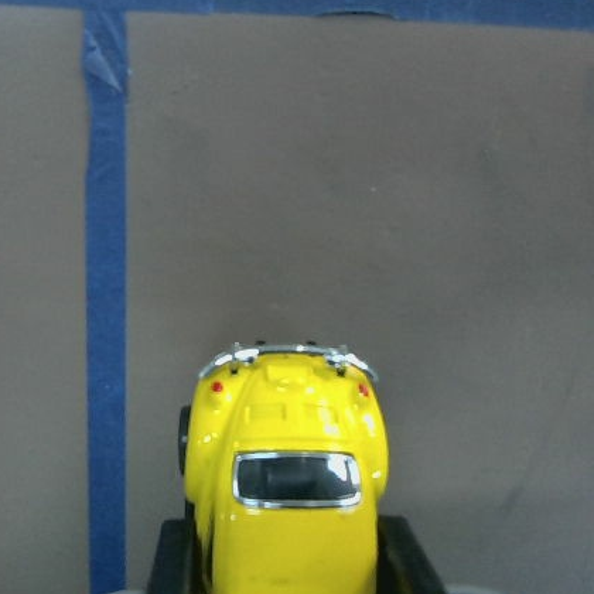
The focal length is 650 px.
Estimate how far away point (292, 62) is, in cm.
15.9
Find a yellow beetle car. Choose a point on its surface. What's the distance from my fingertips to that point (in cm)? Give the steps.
Where the fingertips would meet: pixel (284, 561), depth: about 16.0 cm
Yellow beetle car: pixel (283, 454), depth: about 13.7 cm
Ahead = object depth - fingertip depth = 13.7 - 16.0 = -2.3 cm
Right of the fingertips: about -0.2 cm
Down from the fingertips: about -3.1 cm
Straight-line distance = sqrt(ahead^2 + right^2 + down^2) = sqrt((-2.3)^2 + (-0.2)^2 + (-3.1)^2) = 3.9 cm
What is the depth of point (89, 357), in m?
0.171
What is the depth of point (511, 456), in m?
0.185
